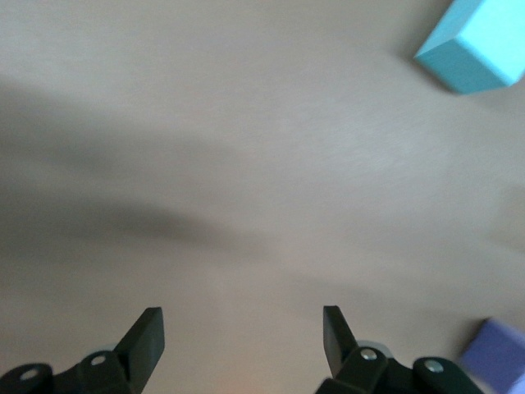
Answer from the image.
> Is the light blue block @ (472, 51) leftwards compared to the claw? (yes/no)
No
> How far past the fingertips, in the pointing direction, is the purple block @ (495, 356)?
14.0 centimeters
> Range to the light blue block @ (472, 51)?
23.6 centimeters
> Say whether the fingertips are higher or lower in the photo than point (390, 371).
Higher
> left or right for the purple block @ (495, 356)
Right
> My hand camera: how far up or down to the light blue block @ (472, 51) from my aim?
Up: 16.1 centimeters
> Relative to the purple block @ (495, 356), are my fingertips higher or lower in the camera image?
Higher
